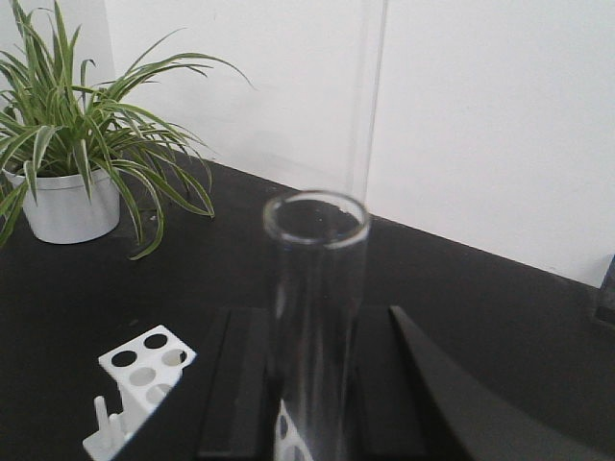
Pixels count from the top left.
what depth is pixel <585, 427> at
A. 1021 mm
B. 521 mm
=> B
what depth is pixel <444, 349> at
A. 618 mm
B. 320 mm
=> A
what depth is pixel <228, 275> at
A. 409 mm
B. 737 mm
C. 227 mm
D. 126 mm
=> B
what depth is pixel <401, 105> at
A. 443 mm
B. 828 mm
=> B
what depth is pixel <504, 84> at
A. 1436 mm
B. 725 mm
C. 366 mm
D. 185 mm
=> B
what depth is pixel <230, 156> at
A. 1108 mm
B. 609 mm
=> A
